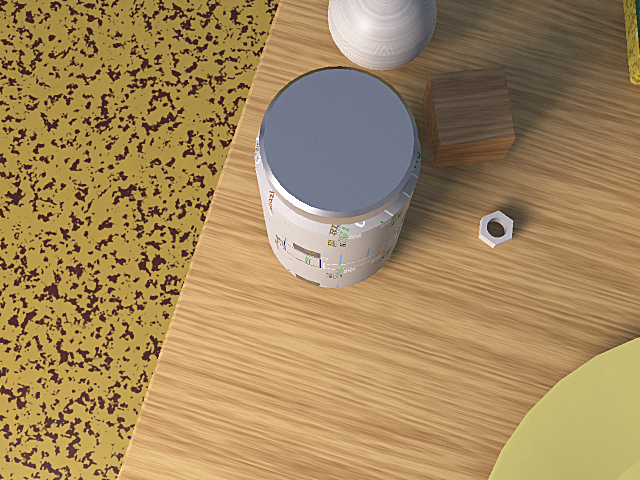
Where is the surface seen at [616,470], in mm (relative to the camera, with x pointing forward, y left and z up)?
(524, -147, -114)

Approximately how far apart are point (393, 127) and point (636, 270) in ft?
0.650

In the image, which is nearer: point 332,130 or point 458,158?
point 332,130

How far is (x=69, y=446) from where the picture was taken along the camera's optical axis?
1.425 meters

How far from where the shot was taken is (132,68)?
5.086 ft

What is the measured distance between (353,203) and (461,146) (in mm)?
136

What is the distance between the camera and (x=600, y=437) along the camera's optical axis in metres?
0.522

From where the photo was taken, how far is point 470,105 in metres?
0.532

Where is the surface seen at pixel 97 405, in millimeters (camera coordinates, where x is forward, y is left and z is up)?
(1438, 302, -225)

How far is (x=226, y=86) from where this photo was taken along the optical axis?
154.5cm

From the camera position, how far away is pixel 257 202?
0.559m

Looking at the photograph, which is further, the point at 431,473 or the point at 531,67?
the point at 531,67

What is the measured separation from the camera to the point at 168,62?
5.094ft

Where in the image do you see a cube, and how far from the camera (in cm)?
(468, 117), 53.0 cm

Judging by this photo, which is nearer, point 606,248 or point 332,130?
point 332,130

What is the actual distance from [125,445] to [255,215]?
37.14 inches

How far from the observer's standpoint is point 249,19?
5.148 ft

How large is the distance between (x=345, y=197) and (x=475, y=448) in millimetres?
181
